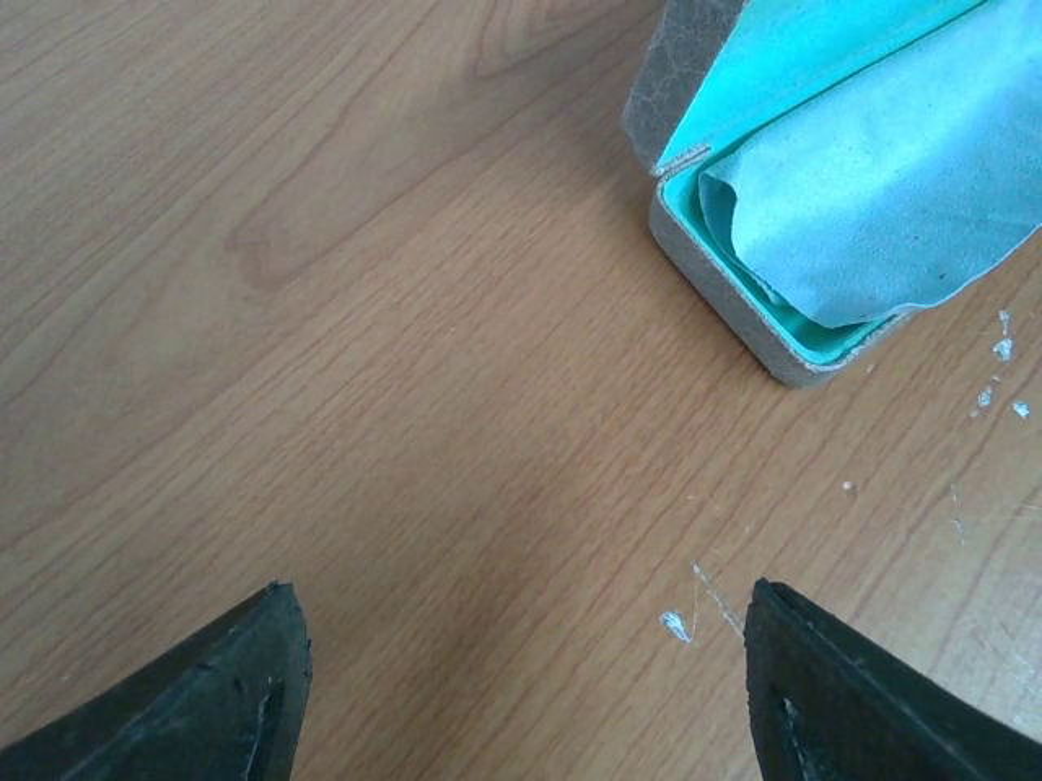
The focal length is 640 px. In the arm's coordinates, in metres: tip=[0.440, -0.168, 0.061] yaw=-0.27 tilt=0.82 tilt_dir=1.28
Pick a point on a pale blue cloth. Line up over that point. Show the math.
Pale blue cloth: pixel (888, 191)
Where the gripper would land: (520, 633)
Error right in the picture ≈ 0.103 m
Error up in the picture ≈ 0.116 m
Picture right, in the arm's axes = (cos(yaw), sin(yaw)) = (cos(-0.27), sin(-0.27)) = (0.964, -0.267)
Picture up, in the arm's axes = (-sin(yaw), cos(yaw)) = (0.267, 0.964)
Move = error right × picture right + error up × picture up = 0.103 × (0.964, -0.267) + 0.116 × (0.267, 0.964) = (0.130, 0.084) m
Target = tip + move = (0.440, -0.168) + (0.130, 0.084) = (0.570, -0.084) m
Distance to move = √(0.130² + 0.084²) = 0.155 m
Already lined up (within 0.02 m)? 0.155 ≥ 0.02, so no
